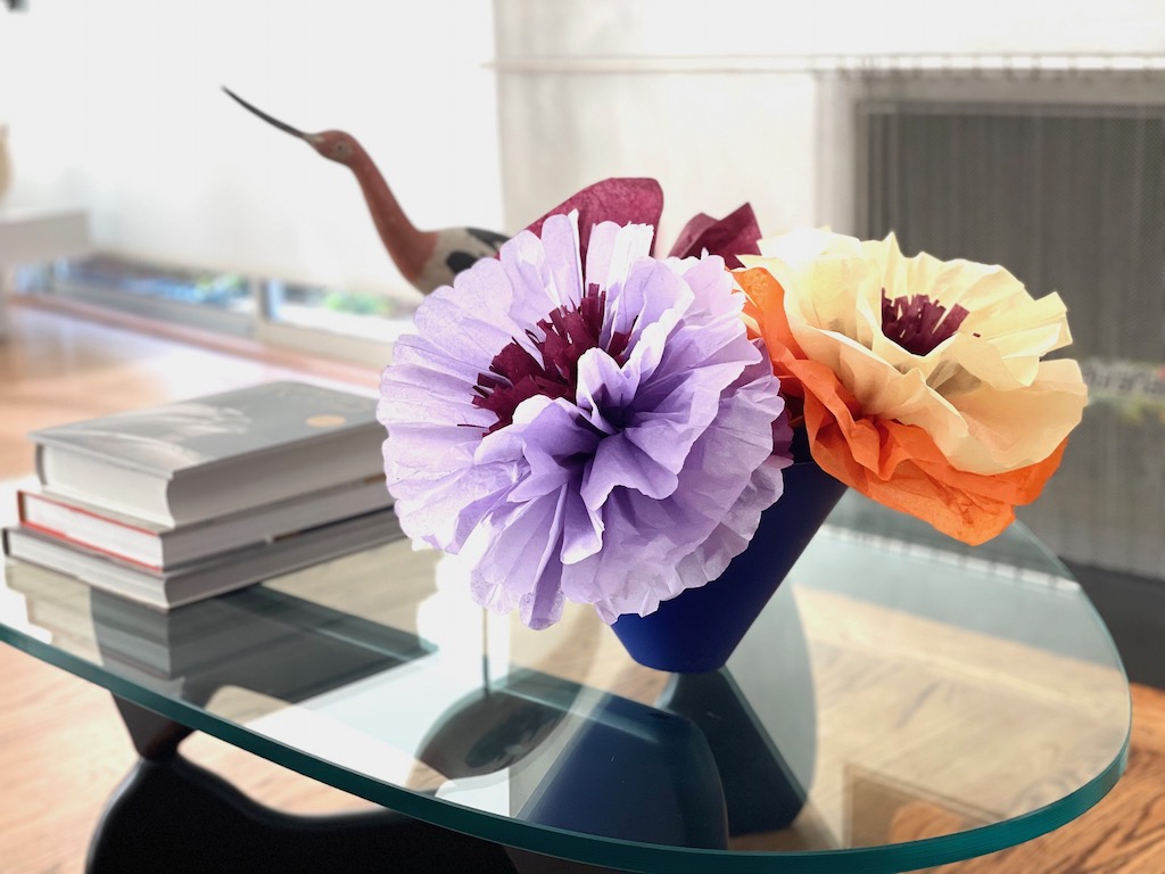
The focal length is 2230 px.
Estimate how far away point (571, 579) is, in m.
1.267
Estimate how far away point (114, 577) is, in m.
1.686
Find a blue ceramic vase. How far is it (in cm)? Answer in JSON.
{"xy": [737, 587], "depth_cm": 144.6}
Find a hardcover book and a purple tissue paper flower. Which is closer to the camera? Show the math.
Hardcover book: at (195, 535), depth ≈ 166.7 cm
Purple tissue paper flower: at (581, 422), depth ≈ 127.2 cm
Depths: 127.2 < 166.7
Closer to the camera: purple tissue paper flower
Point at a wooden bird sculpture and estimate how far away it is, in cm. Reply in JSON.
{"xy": [390, 221], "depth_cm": 181.4}
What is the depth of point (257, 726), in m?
1.469
